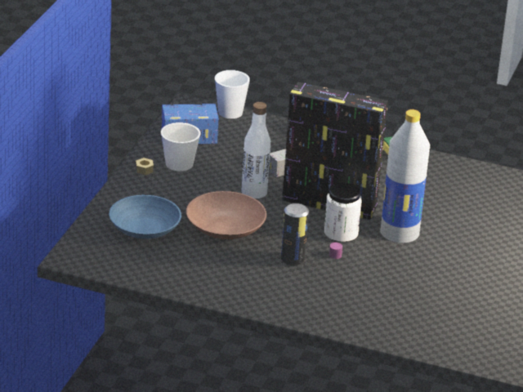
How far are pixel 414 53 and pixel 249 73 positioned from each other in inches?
24.07

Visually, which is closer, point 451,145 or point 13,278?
point 13,278

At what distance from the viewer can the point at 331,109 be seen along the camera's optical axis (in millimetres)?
4508

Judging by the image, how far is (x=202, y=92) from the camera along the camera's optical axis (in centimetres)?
671.5

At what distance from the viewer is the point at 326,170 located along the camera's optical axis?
180.76 inches

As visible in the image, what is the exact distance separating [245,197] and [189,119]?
12.63 inches

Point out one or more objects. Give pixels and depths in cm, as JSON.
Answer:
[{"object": "cup", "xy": [231, 93], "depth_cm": 493.1}, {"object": "box", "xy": [194, 118], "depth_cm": 483.1}]

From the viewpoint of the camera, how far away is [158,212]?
4575 mm

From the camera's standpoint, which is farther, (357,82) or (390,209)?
(357,82)

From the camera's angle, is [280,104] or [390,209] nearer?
[390,209]

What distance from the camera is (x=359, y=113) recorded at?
4.490m

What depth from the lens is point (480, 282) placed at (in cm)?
443.2

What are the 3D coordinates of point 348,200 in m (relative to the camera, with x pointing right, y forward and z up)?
(0.193, 4.477, -0.010)

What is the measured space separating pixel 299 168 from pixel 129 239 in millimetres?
428

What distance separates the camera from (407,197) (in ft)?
14.717

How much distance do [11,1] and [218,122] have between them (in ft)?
7.959

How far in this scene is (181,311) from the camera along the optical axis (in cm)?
431.6

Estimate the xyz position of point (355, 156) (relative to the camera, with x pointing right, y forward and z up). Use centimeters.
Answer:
(21.1, 454.9, 8.9)
